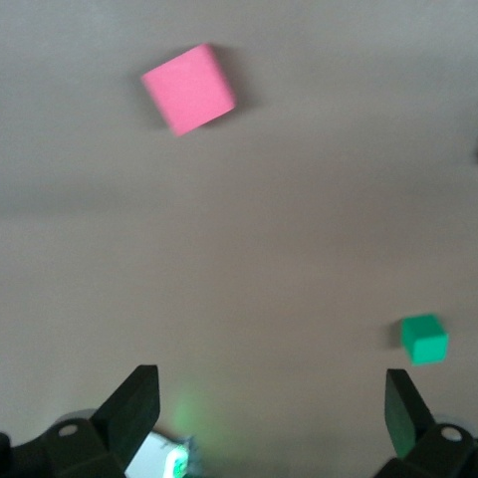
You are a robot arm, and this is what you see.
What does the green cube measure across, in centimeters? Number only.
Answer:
6.6
